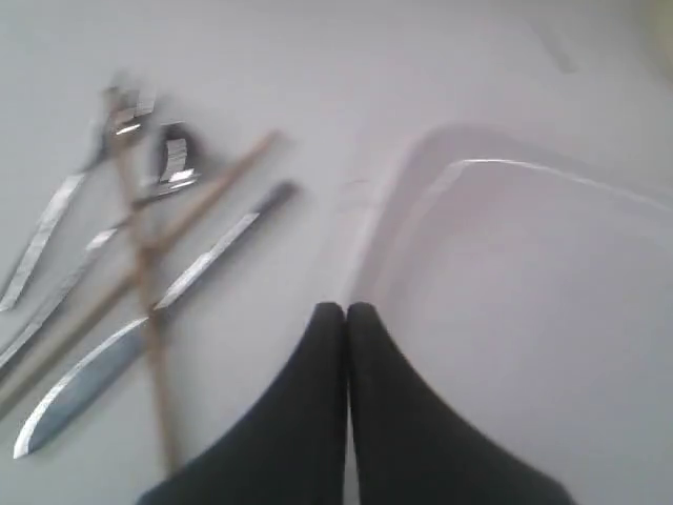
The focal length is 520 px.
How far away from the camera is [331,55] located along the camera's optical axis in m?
0.332

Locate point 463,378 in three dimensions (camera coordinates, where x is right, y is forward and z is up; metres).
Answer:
(0.070, 0.286, -0.081)

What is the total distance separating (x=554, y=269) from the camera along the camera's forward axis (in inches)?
11.79

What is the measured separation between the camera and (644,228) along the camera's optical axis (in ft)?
0.998

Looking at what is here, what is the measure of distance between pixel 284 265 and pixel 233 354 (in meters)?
0.056

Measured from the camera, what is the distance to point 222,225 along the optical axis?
0.304 m

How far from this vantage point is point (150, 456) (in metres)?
0.277

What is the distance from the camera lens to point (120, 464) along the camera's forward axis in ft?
0.902

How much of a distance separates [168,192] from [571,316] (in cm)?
24.1

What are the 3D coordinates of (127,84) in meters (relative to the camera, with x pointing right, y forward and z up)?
(-0.129, 0.325, 0.090)

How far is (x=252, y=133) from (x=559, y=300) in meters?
0.205

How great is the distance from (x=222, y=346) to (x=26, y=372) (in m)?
0.105

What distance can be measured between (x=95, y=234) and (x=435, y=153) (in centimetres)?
20.7

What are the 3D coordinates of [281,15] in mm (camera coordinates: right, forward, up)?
(-35, 338, 139)

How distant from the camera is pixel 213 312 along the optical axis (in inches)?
11.57

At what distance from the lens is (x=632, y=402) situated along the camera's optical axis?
283 millimetres

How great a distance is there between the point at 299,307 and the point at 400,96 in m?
0.145

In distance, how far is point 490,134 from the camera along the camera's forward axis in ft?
1.048
